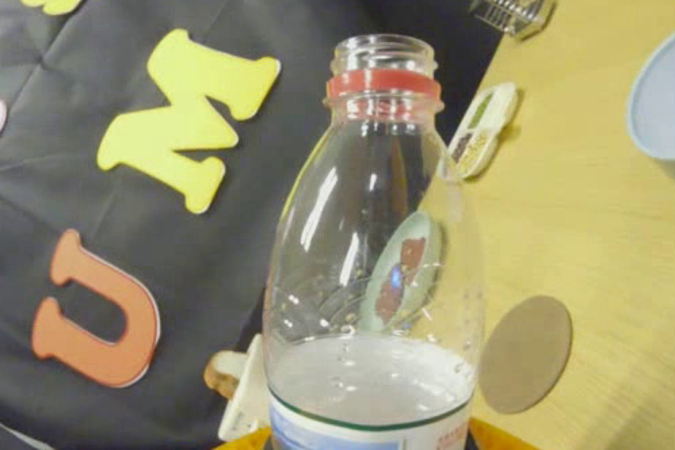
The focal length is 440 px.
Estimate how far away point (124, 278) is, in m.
0.766
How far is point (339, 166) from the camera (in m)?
0.104
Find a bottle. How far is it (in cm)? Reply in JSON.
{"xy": [376, 264], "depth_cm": 9.9}
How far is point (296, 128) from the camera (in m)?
0.761
